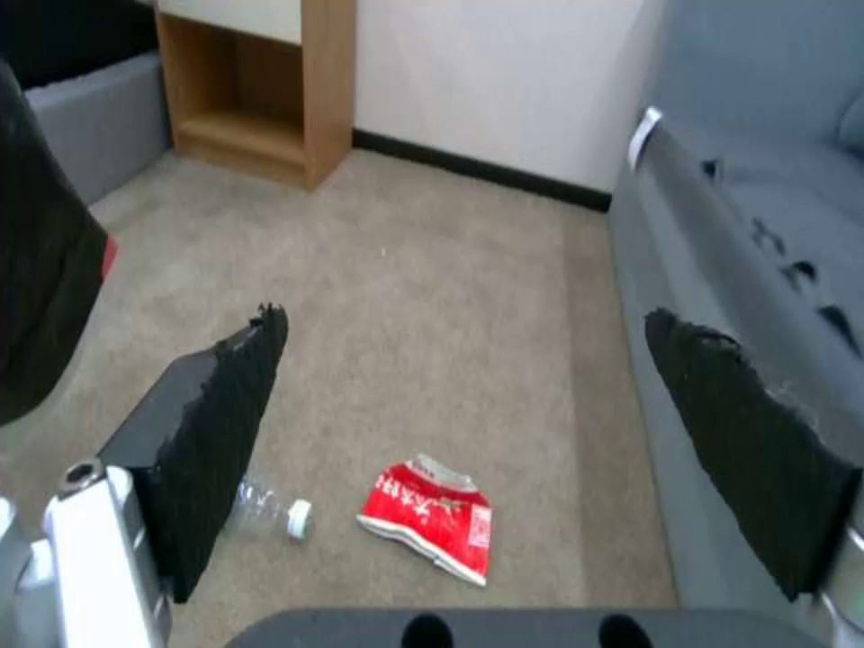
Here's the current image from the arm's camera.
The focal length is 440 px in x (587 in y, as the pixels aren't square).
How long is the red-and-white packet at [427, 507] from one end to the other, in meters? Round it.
roughly 0.16 m
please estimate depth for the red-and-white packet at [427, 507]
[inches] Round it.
roughly 22 in
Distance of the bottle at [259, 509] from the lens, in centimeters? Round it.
roughly 53 cm
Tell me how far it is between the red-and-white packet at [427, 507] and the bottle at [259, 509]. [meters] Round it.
roughly 0.21 m
